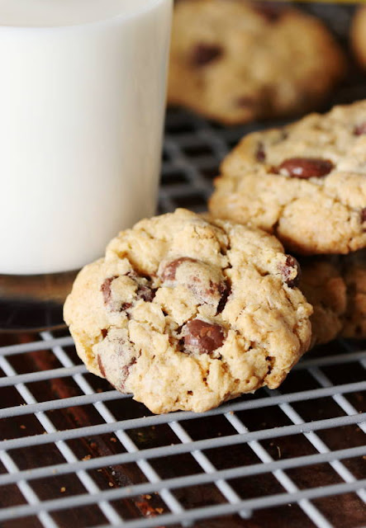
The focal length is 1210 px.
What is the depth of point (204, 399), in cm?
31.0
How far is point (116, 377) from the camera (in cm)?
31.6
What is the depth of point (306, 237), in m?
0.346
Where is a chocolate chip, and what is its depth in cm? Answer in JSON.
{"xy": [306, 167], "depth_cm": 35.8}
